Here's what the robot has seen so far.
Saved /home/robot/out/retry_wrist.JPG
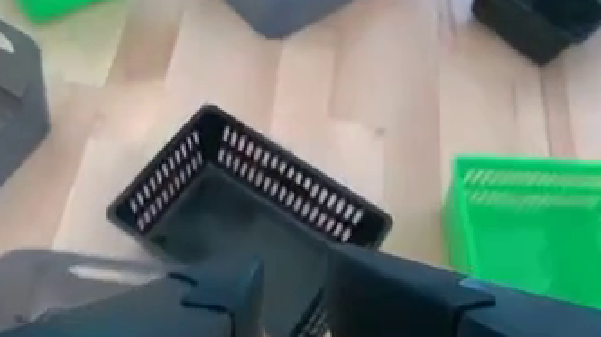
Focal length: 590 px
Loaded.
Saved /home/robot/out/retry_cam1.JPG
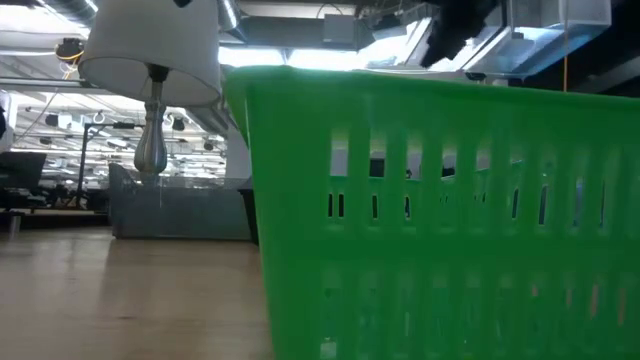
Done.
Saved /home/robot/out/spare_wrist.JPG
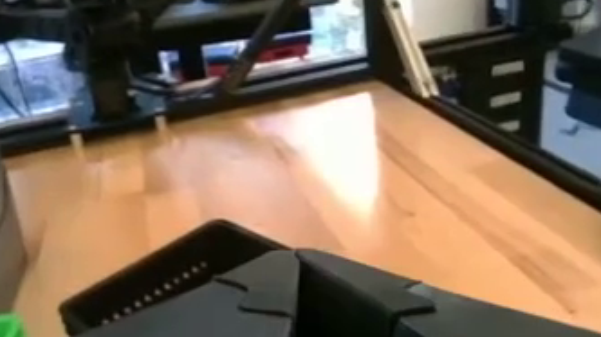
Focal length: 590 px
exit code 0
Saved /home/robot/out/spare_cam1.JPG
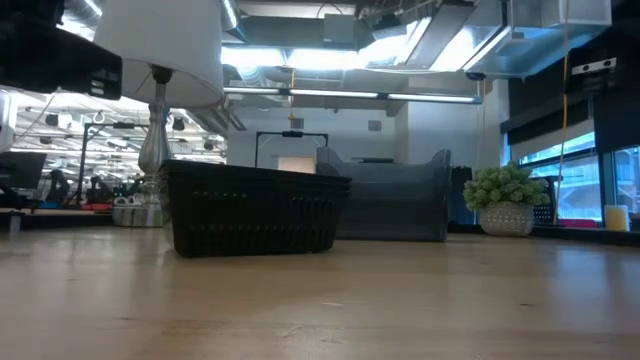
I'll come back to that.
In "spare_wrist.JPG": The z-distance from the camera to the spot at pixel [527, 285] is 39.2cm.
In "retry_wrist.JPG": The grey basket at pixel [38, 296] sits 37.4cm from the camera.
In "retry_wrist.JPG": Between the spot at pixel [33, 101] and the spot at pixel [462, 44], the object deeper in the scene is the spot at pixel [462, 44].
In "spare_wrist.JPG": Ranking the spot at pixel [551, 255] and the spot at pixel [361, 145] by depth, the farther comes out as the spot at pixel [361, 145].
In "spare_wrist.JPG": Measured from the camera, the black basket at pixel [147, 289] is 33.4cm away.
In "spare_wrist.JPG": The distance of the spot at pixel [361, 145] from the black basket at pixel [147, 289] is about 35.4cm.
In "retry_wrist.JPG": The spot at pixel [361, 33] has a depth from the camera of 57.0cm.
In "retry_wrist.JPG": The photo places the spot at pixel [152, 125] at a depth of 47.5cm.
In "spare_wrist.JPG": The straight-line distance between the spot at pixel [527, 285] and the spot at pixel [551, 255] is 4.1cm.
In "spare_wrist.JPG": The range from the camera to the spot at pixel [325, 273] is 8.3cm.
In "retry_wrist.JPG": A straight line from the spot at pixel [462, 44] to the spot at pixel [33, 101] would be 39.9cm long.
